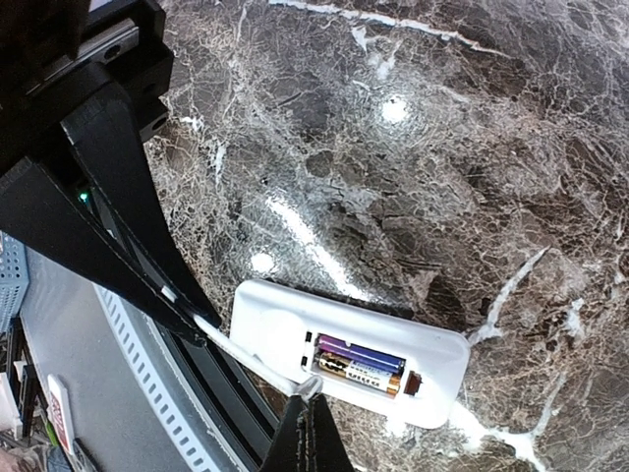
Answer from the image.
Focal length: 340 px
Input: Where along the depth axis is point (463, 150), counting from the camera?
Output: 5.8 in
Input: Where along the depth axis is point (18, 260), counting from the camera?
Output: 17.7 in
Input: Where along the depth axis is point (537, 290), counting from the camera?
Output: 5.0 in
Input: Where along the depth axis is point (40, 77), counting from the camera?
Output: 2.5 in
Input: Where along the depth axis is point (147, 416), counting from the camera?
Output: 10.3 in
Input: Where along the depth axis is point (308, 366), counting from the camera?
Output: 6.4 in
